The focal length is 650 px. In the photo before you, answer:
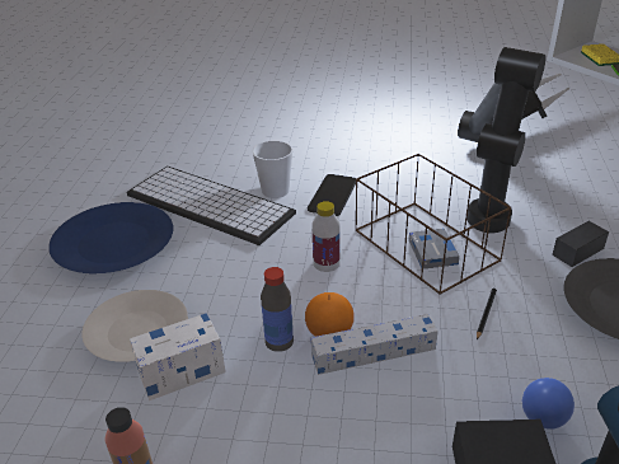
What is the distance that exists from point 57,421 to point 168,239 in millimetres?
427

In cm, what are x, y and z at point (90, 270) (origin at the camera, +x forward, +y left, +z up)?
(122.4, 40.4, -7.1)

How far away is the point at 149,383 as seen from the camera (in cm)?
96.9

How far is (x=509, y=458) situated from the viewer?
2.687 ft

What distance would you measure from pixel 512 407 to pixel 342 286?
0.373m

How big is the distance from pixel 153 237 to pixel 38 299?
24.3 centimetres

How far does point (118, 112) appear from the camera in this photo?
1800 millimetres

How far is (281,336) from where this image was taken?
1.043 meters

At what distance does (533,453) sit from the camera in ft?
2.702

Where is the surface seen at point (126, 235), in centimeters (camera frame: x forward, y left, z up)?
(133.0, 36.8, -0.8)

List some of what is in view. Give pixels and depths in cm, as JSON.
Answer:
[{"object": "block", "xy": [580, 243], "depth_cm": 120.1}, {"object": "box", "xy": [178, 356], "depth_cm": 96.7}, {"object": "bottle", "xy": [276, 310], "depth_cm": 100.9}]

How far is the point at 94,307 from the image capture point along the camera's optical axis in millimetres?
1165

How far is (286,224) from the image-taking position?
1.353m

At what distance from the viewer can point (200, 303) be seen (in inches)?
45.85

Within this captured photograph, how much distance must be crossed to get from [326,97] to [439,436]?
3.791 ft
